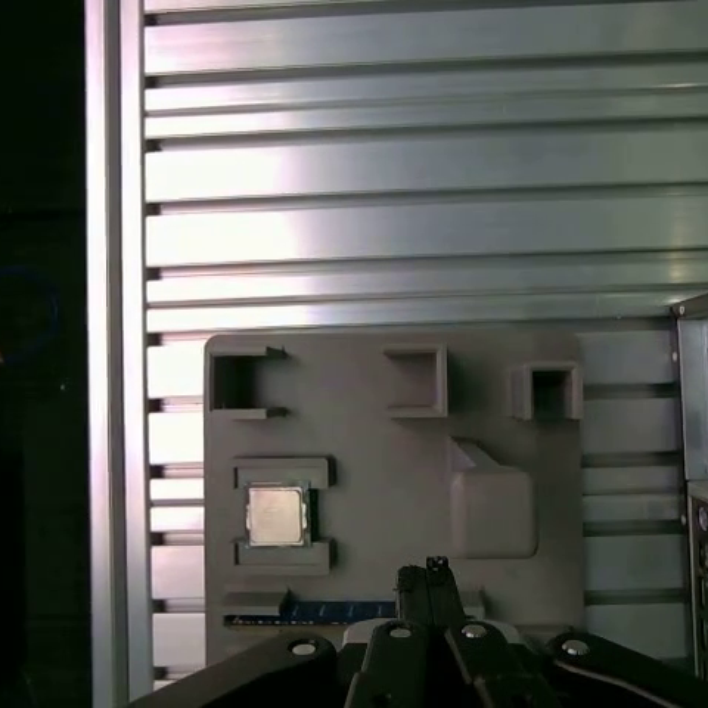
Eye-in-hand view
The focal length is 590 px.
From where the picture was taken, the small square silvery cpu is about thirty-three centimetres away.
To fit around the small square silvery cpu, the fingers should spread three centimetres.
